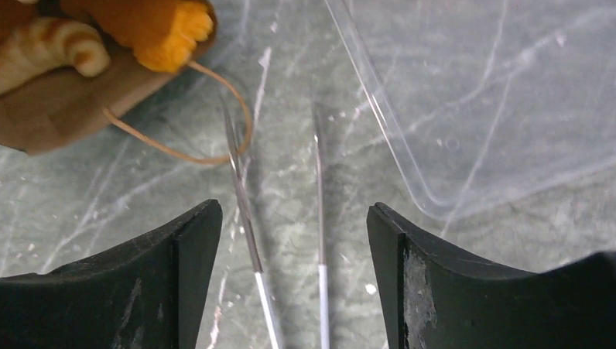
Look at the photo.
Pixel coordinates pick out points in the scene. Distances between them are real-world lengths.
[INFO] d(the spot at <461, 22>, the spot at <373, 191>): 7 in
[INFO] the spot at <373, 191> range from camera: 11 in
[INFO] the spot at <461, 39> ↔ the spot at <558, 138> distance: 5 in
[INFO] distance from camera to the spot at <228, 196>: 12 in
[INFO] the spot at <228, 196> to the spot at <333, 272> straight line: 4 in
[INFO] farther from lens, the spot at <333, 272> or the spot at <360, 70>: the spot at <360, 70>
